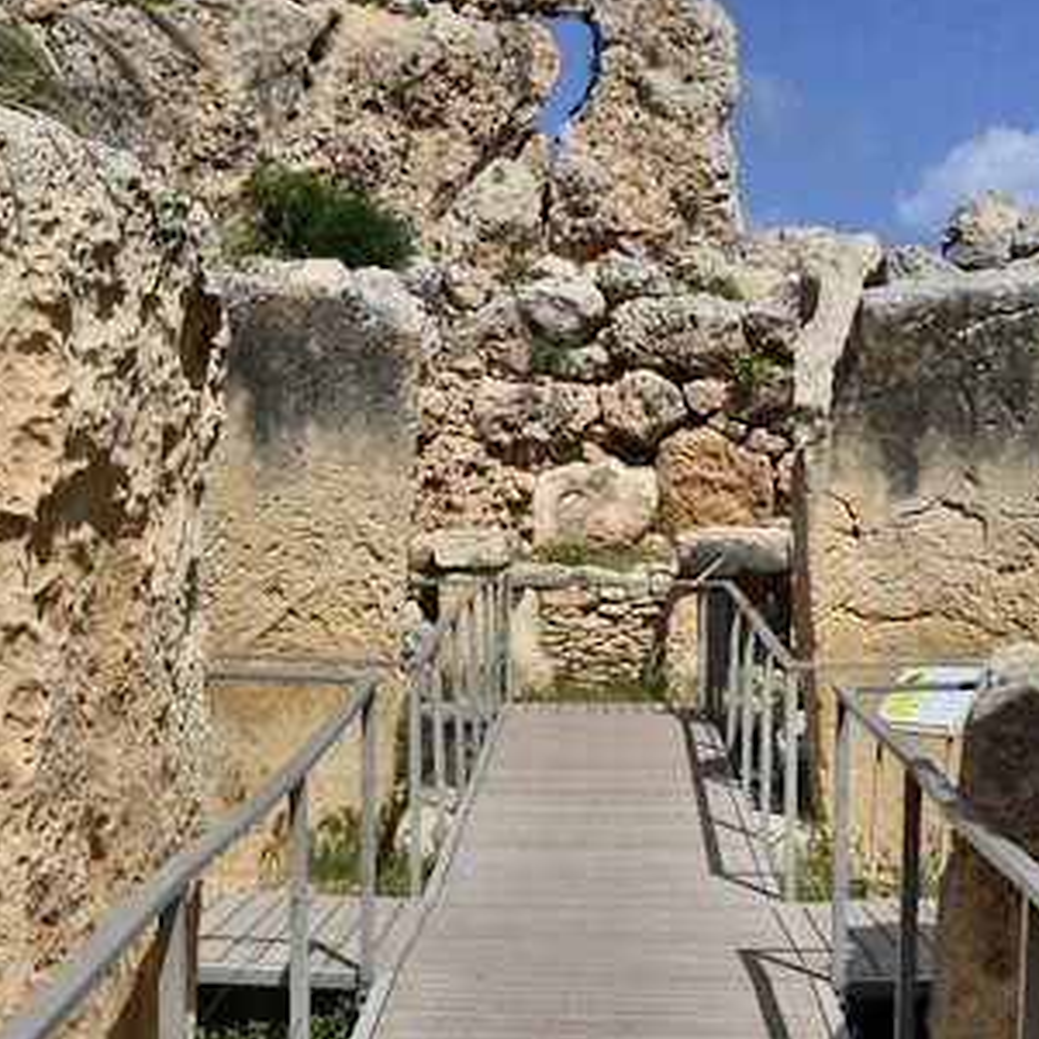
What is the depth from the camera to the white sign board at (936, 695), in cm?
654.7
